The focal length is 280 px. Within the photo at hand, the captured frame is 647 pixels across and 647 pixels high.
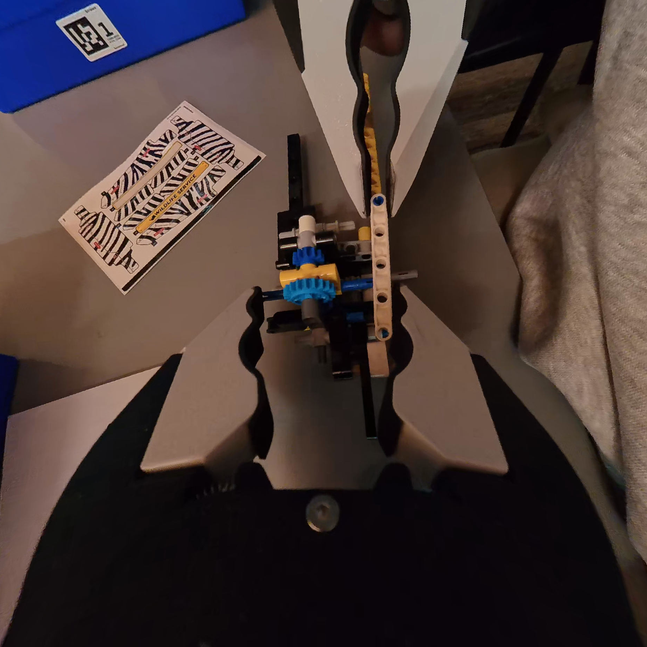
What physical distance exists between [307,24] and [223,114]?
15.5 centimetres

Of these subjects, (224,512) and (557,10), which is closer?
(224,512)

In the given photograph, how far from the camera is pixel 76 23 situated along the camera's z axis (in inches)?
9.36

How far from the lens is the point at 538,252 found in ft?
0.508

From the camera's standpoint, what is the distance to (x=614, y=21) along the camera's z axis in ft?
0.342

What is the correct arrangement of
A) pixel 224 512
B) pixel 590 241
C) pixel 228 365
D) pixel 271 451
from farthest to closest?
pixel 271 451
pixel 590 241
pixel 228 365
pixel 224 512

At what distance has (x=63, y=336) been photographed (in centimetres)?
20.1

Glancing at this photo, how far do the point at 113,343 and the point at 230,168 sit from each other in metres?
0.151

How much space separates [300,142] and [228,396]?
0.190 metres

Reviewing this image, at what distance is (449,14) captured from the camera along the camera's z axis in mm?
96

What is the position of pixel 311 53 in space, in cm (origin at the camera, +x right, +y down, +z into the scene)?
(-0.5, -11.1, 11.5)

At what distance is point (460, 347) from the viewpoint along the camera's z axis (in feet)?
0.308

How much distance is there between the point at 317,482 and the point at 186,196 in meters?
0.217

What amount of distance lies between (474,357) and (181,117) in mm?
296

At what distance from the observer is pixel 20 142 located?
27.3 centimetres

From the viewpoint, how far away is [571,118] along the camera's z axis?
0.649 feet

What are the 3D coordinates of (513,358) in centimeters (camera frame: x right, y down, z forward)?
(9.9, 1.8, 14.5)

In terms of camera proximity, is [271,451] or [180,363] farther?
[271,451]

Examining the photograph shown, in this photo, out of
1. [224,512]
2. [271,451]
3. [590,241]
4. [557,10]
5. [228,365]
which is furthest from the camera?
[557,10]

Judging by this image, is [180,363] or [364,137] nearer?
[180,363]

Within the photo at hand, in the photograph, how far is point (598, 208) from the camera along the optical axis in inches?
4.09

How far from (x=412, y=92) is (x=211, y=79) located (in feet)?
0.752

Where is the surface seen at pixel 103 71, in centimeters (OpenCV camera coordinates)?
(-21.3, -24.4, 27.4)
